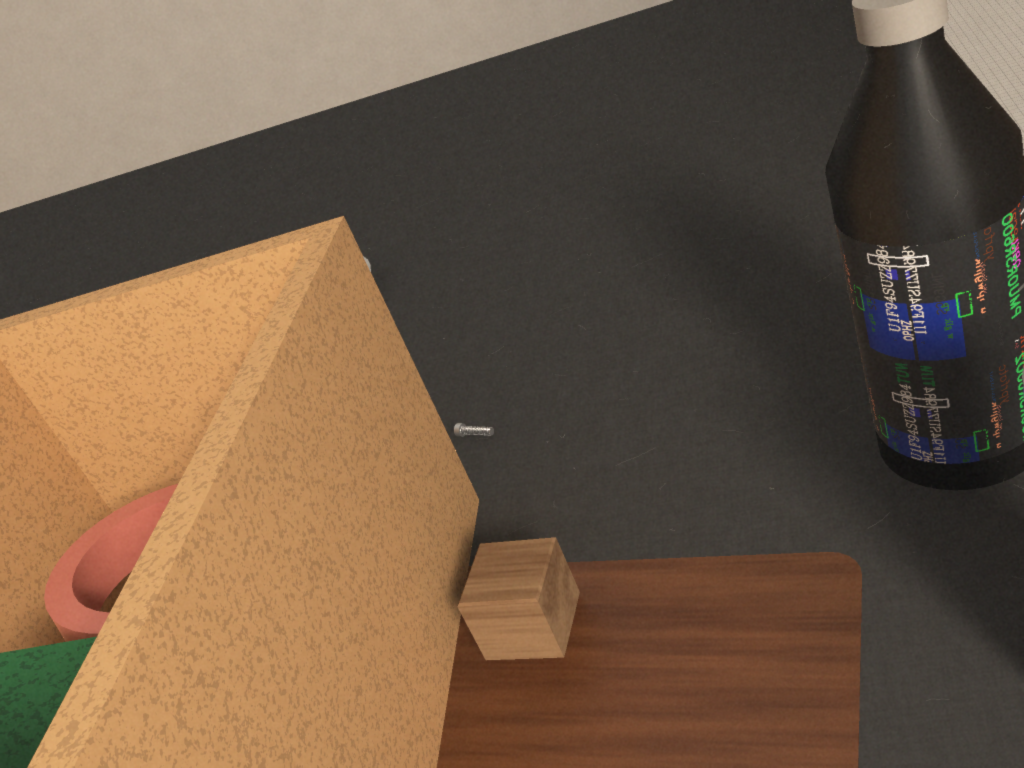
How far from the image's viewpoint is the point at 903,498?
17.24 inches

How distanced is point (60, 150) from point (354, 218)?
2956mm

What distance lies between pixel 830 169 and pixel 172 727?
29.6 centimetres

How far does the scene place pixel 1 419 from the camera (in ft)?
1.588

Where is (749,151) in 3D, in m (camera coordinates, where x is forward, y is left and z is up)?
(0.772, -0.178, 0.175)

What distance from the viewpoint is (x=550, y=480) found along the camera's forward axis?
0.531 metres

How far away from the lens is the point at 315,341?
0.392 m

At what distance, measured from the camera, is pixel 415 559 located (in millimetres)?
436

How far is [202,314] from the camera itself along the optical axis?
468 millimetres

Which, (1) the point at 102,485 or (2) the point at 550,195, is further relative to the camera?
(2) the point at 550,195

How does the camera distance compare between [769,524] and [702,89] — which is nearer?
[769,524]

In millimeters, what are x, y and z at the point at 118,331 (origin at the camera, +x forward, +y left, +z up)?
(478, 183, 24)

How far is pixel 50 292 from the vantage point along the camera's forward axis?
3.531ft

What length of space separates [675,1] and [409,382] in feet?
2.755

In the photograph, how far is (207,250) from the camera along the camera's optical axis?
1013 mm

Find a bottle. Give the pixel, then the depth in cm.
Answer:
(933, 251), 36.9 cm

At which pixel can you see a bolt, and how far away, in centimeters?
(472, 430), 58.3 centimeters

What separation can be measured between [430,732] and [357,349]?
0.158m

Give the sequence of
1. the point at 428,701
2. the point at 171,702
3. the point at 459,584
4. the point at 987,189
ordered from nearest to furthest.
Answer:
1. the point at 171,702
2. the point at 987,189
3. the point at 428,701
4. the point at 459,584
